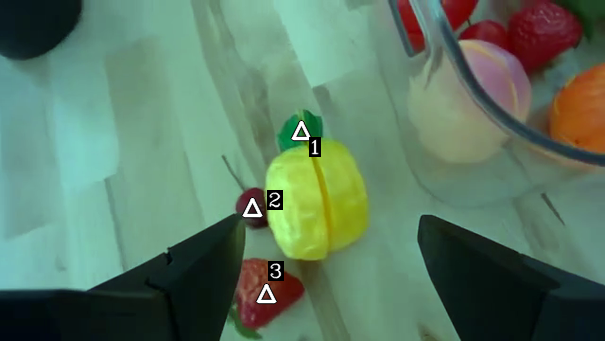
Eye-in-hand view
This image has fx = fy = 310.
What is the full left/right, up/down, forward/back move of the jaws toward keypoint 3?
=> left: 28 mm / down: 43 mm / forward: 16 mm
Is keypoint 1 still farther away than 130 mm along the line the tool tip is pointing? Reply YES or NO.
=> NO
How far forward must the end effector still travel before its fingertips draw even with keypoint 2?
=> 46 mm
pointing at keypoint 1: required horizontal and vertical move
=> left: 12 mm / up: 23 mm
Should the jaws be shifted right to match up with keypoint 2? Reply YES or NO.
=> NO
